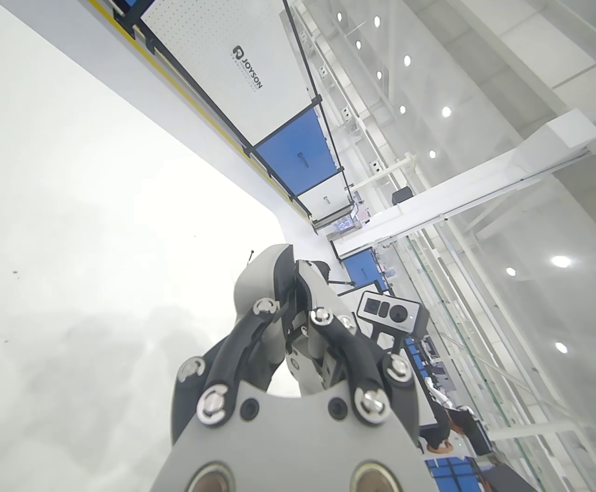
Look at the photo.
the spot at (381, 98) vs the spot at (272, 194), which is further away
It's the spot at (381, 98).
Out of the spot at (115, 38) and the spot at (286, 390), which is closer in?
The spot at (286, 390) is nearer.
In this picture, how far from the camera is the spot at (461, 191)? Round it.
Depth: 272cm.
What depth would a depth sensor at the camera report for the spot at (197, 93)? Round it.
The depth is 159cm.
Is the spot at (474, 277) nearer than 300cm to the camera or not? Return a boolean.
false
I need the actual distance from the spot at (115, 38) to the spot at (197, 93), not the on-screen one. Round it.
About 56cm.
